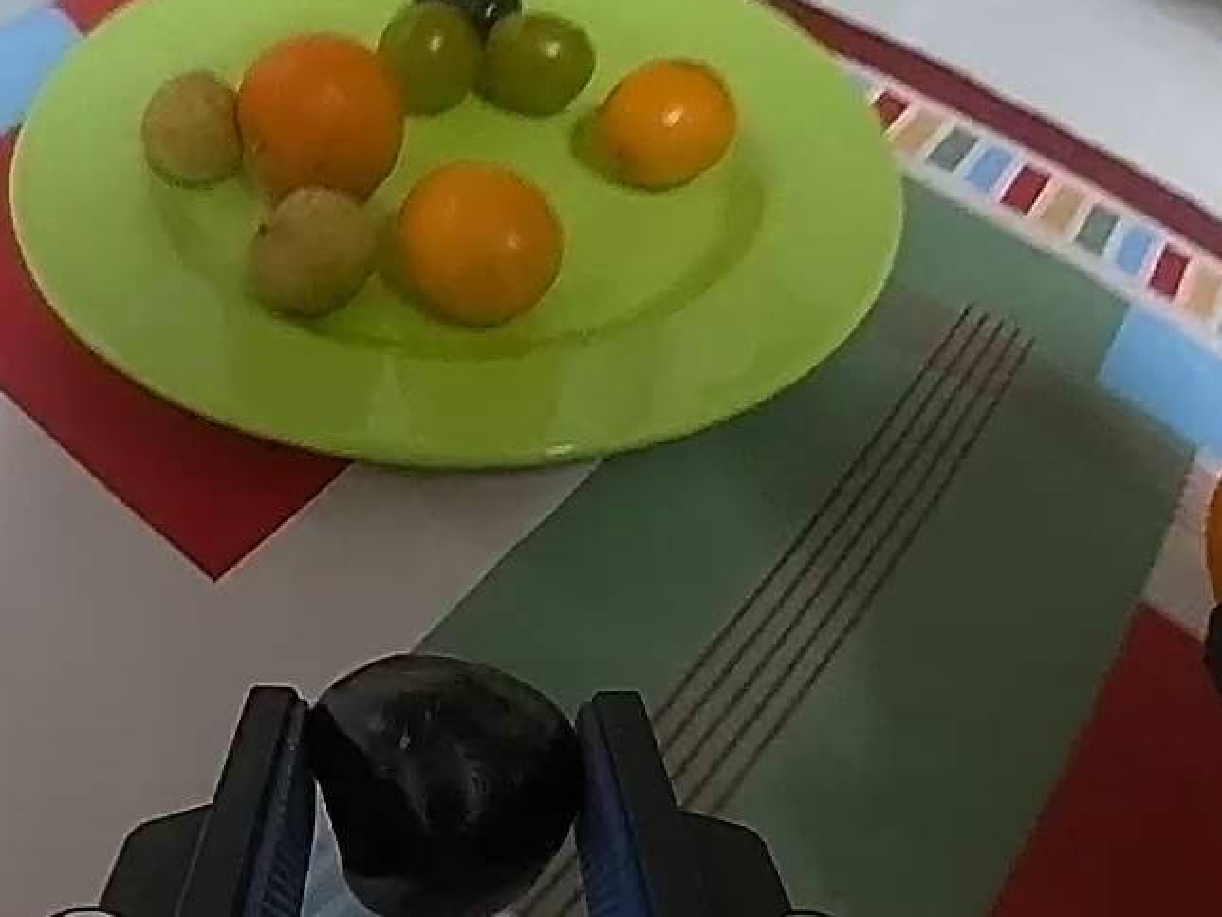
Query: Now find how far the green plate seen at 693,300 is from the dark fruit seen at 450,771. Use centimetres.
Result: 17.0 cm.
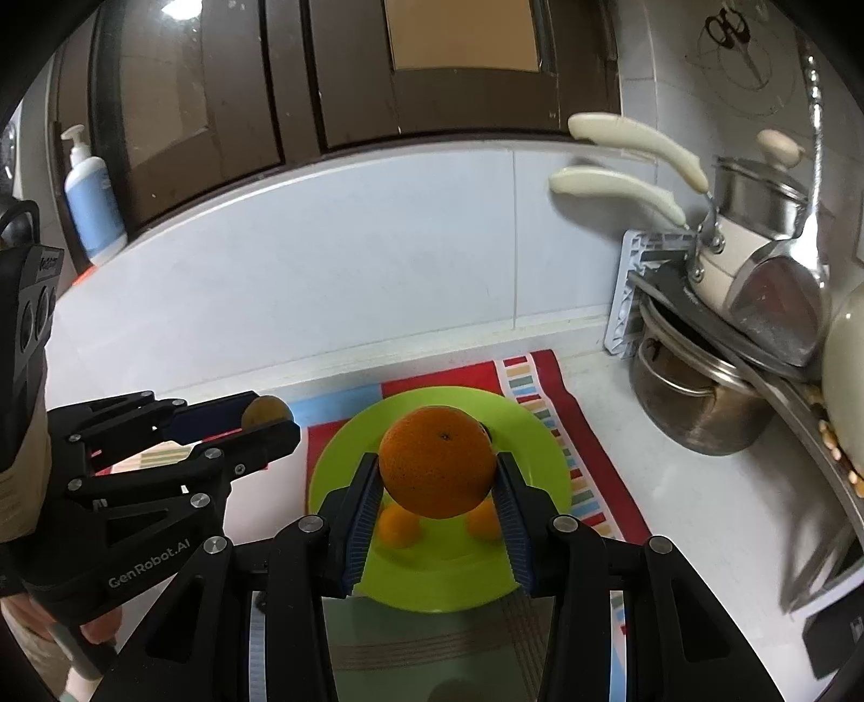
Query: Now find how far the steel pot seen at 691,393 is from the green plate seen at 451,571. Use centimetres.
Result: 23.1 cm.
